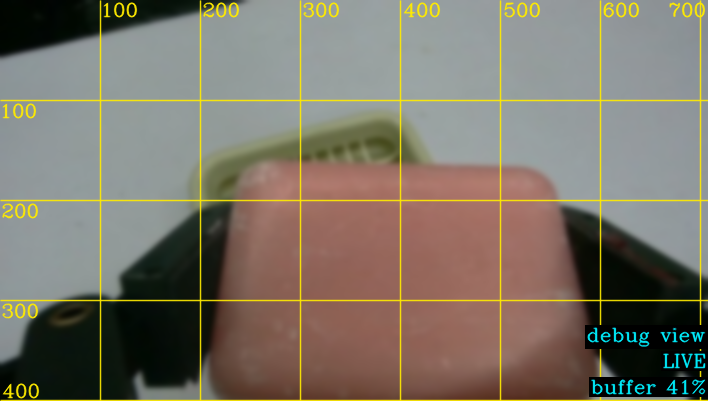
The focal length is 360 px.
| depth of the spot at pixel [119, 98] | 10.0 inches |
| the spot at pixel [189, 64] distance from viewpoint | 10.8 inches |
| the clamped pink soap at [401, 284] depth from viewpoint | 2.7 inches |
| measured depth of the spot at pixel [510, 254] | 2.9 inches |
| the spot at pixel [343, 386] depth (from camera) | 2.5 inches |
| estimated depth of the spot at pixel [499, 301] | 2.7 inches |
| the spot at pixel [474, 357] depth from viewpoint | 2.5 inches |
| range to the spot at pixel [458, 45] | 11.3 inches |
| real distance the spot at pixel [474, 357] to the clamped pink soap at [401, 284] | 0.7 inches |
